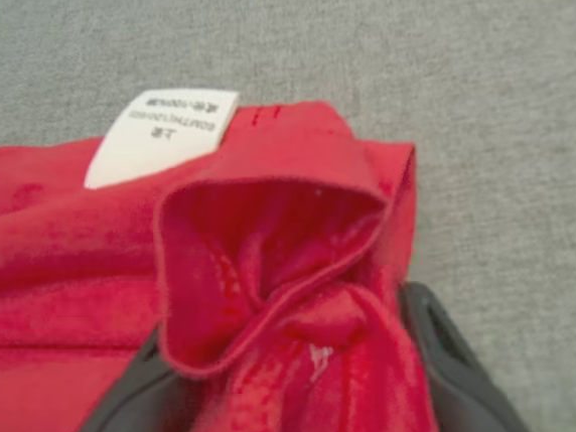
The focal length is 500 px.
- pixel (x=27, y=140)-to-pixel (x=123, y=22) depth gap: 2.9 cm
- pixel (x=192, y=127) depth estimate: 11.2 cm
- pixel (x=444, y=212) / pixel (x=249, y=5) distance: 10.2 cm
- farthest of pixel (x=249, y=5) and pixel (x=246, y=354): Pixel (x=249, y=5)
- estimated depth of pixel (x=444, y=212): 10.5 cm
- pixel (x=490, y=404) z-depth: 7.0 cm
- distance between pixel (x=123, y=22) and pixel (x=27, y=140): 5.7 cm
